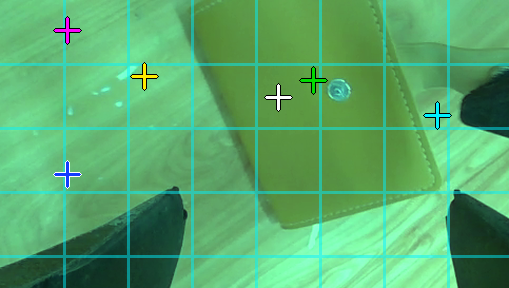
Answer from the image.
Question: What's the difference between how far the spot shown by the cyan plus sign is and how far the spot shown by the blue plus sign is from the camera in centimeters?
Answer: 4.5

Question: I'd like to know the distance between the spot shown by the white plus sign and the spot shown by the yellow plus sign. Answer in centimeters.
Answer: 5.7

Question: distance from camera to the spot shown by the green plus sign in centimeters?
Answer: 17.8

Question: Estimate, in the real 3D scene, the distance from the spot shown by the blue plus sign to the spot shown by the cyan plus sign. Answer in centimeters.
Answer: 18.1

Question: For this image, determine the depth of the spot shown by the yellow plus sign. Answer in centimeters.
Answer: 19.7

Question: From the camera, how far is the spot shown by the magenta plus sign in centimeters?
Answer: 18.8

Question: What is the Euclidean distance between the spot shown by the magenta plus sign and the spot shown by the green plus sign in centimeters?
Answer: 9.8

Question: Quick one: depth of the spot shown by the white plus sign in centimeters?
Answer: 18.6

